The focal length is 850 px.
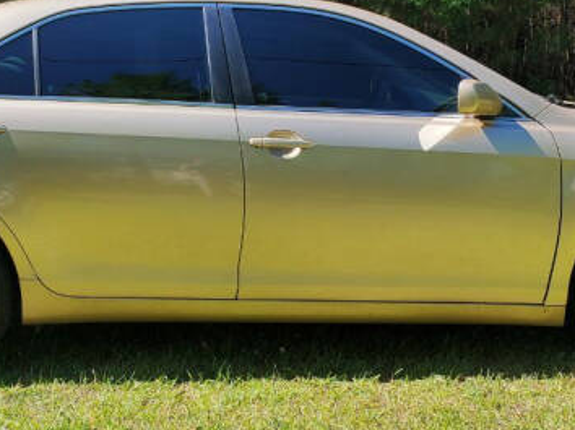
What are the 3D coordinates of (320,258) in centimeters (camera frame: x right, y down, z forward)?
(14, 19, 369)

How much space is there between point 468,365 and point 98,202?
6.04 feet

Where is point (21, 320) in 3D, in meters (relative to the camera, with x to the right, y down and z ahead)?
(-1.16, 0.46, 3.72)

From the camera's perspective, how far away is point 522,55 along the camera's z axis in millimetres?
18115

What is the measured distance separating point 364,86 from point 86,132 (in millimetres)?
1238

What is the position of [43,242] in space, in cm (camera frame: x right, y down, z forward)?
(-104, 12, 359)

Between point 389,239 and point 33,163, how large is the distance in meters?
1.55

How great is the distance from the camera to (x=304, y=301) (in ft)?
12.3

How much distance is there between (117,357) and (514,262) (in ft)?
6.09

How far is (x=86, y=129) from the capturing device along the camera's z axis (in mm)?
3567

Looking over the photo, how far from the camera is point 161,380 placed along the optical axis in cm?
371

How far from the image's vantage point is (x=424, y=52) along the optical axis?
386 cm

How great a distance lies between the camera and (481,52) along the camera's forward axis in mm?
17465

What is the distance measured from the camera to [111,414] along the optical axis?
3371 millimetres

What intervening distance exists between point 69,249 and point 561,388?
2186 mm

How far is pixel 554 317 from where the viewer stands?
389 centimetres

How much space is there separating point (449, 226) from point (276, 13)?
1.23 m

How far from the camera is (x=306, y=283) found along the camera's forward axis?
372cm
